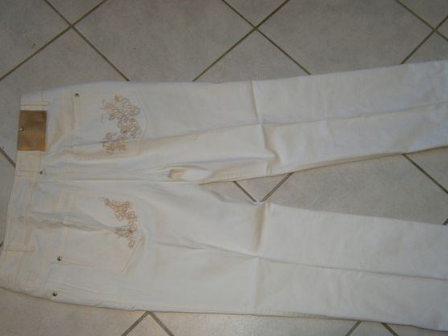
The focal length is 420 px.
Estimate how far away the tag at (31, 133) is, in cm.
90.8
